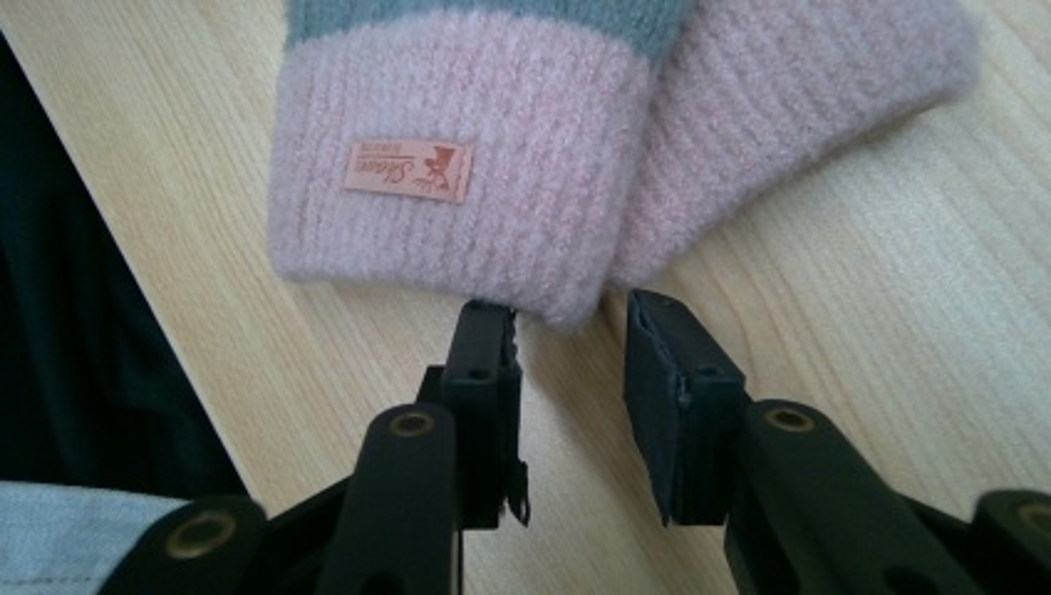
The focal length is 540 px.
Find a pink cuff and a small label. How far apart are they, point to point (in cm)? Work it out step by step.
Pink cuff: at (474, 187), depth: about 10.1 cm
Small label: at (410, 169), depth: about 10.6 cm
Difference in the image plane: about 1.4 cm
Depth difference = 10.6 - 10.1 = 0.5 cm
Total distance = sqrt(difference in the image plane^2 + depth difference^2) = sqrt(1.4^2 + 0.5^2) = 1.5 cm
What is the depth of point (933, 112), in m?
0.106
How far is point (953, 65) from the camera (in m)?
0.094
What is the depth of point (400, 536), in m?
0.051
